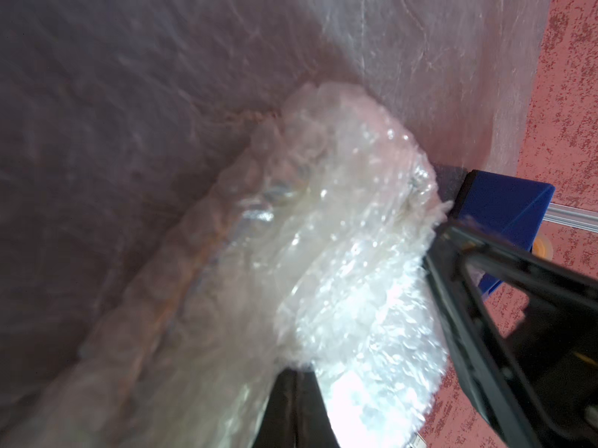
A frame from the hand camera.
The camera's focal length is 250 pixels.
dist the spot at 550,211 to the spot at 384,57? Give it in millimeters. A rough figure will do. approx. 813 millimeters
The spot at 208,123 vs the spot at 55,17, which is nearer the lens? the spot at 55,17
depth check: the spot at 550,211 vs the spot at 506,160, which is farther the spot at 550,211
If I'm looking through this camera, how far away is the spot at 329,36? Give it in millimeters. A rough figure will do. approx. 78 millimeters
